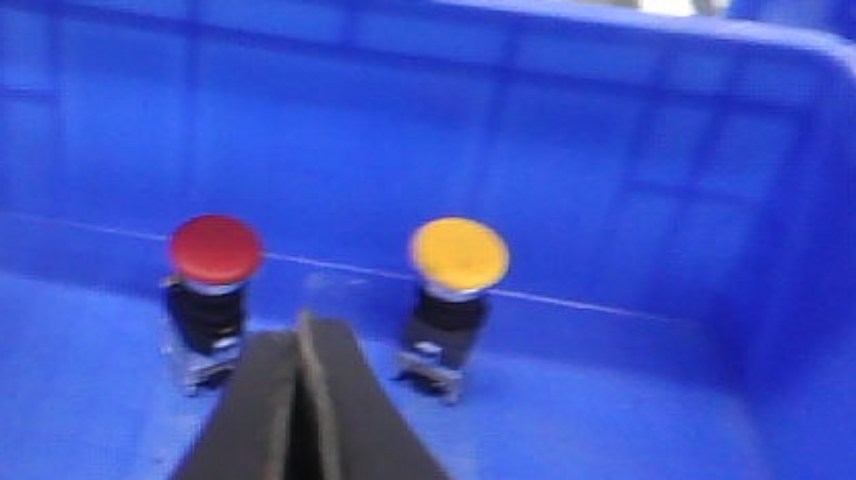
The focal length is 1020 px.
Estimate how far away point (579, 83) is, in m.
0.442
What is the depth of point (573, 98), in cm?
44.7
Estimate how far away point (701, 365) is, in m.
0.484
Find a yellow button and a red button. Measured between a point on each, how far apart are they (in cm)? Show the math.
Yellow button: at (457, 253), depth ≈ 41.9 cm
Red button: at (214, 247), depth ≈ 41.6 cm
Gap across the image ≈ 10.0 cm
Depth gap = 41.9 − 41.6 = 0.3 cm
Straight-line distance = √(gap across the image² + depth gap²) = √(10.0² + 0.3²) = 10.0 cm
